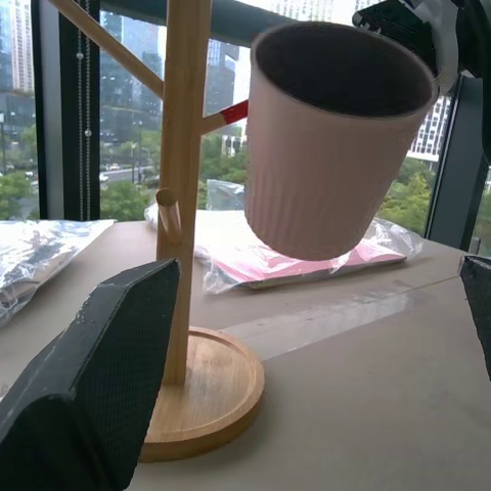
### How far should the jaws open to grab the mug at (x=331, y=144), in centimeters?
For the mug at (x=331, y=144), the width is 7.6 centimeters.

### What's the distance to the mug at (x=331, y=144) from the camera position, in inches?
The z-distance from the camera to the mug at (x=331, y=144) is 6.6 inches.

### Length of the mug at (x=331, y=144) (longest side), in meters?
The longest visible dimension of the mug at (x=331, y=144) is 0.116 meters.

